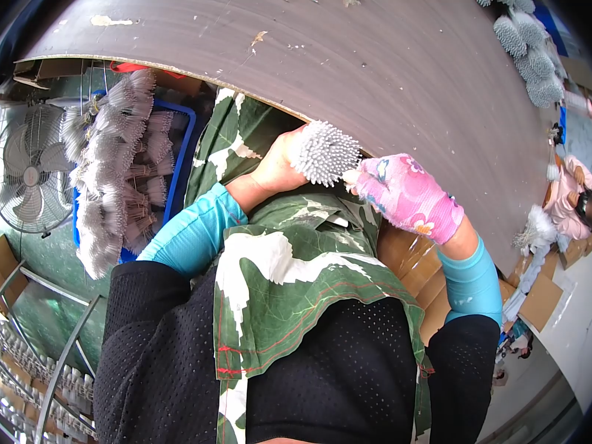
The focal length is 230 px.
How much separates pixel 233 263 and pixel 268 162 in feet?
0.55

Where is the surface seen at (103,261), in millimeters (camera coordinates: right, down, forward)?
(-603, 113, 514)

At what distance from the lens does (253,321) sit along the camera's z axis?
15.8 cm

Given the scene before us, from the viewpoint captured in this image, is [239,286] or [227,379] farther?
[239,286]

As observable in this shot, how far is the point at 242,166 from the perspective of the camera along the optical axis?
330 millimetres

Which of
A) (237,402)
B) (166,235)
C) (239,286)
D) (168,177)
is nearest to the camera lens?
(237,402)

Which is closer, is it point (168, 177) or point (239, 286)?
point (239, 286)

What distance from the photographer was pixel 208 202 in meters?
0.28

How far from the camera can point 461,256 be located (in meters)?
0.19

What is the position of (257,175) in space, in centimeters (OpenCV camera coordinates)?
(-5.2, -6.3, 30.3)

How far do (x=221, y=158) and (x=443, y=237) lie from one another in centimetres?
31.0

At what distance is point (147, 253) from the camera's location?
0.24m

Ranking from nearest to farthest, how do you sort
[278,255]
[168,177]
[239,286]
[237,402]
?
1. [237,402]
2. [239,286]
3. [278,255]
4. [168,177]

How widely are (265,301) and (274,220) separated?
13.5 cm

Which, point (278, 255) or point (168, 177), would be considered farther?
point (168, 177)

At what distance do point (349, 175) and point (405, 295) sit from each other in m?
0.14

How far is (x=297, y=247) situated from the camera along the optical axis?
0.24m

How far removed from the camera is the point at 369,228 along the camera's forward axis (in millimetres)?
392

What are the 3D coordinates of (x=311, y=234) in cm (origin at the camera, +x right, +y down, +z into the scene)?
(1.7, 1.4, 25.9)

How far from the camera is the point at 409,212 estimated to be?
7.69 inches

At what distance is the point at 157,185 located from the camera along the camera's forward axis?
0.61m

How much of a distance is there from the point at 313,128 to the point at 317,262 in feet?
0.49

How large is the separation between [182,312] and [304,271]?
0.403 ft
